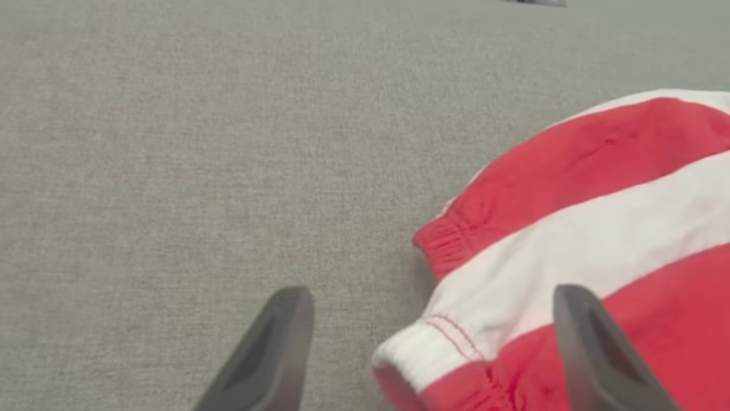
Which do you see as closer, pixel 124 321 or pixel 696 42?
pixel 124 321

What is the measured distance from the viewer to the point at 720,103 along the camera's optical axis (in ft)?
0.821

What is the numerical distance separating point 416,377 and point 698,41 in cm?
35.6

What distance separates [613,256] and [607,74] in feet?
0.621

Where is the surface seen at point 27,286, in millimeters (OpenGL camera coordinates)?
(-99, -24, -191)

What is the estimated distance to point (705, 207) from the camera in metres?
0.186

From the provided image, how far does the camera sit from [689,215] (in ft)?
0.594

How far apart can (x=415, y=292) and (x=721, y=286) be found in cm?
9.5

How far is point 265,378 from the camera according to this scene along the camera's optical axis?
8.3 cm

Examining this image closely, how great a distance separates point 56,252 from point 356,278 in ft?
0.306

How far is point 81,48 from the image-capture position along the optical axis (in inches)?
11.32

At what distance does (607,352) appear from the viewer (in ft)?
0.256

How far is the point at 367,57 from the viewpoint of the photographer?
30.7 centimetres

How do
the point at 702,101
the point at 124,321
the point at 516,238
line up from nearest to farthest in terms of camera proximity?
the point at 516,238, the point at 124,321, the point at 702,101

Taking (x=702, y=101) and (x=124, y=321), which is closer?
(x=124, y=321)

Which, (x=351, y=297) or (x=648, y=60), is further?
(x=648, y=60)

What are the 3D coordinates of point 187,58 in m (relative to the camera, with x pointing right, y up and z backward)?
(-0.077, 0.065, -0.289)

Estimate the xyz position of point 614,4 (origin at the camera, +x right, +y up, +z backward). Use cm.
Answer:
(29.6, 23.8, -70.1)

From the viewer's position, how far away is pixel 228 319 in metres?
0.187

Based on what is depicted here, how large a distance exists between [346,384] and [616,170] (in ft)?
0.391

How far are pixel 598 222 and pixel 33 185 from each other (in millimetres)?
187

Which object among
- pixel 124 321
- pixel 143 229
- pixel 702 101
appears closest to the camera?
pixel 124 321

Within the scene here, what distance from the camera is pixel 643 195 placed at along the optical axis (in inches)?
7.32
